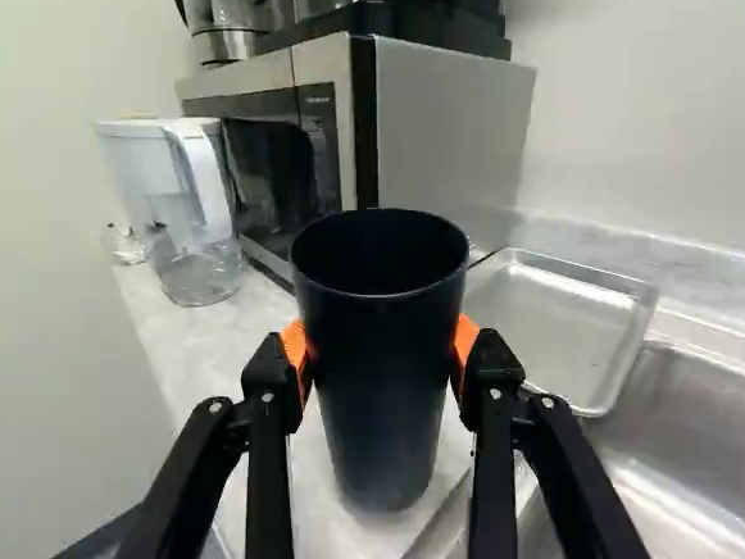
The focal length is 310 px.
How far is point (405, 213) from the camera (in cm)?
17.2
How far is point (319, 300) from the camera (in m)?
0.107
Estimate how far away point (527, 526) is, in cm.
22.6
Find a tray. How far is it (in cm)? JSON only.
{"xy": [553, 321], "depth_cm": 42.6}
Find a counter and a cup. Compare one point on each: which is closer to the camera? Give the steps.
Counter: at (189, 342), depth ≈ 40.2 cm
Cup: at (380, 381), depth ≈ 11.9 cm
Depths: 11.9 < 40.2
Closer to the camera: cup
